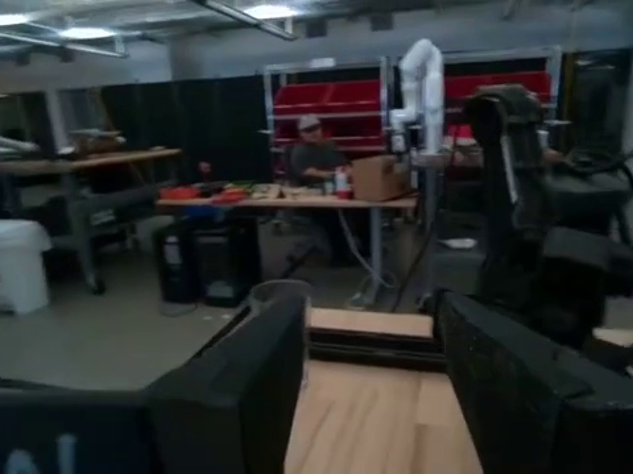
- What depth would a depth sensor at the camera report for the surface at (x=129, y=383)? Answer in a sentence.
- The distance from the camera to the surface at (x=129, y=383) is 211 centimeters.
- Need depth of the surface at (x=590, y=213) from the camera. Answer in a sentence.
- In this image, the depth of the surface at (x=590, y=213) is roughly 34 centimeters.
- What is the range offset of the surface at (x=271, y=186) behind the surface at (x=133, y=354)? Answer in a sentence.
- Subtracting the depth of the surface at (x=133, y=354) from that of the surface at (x=271, y=186) gives 86 centimeters.
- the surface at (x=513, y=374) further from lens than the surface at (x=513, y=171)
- no
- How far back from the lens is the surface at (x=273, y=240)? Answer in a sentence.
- The surface at (x=273, y=240) sits 430 centimeters from the camera.
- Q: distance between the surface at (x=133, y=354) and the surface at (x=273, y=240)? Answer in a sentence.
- The surface at (x=133, y=354) and the surface at (x=273, y=240) are 209 centimeters apart.
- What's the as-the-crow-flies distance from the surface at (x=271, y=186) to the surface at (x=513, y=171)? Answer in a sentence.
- A string stretched from the surface at (x=271, y=186) to the surface at (x=513, y=171) would measure 288 centimeters.
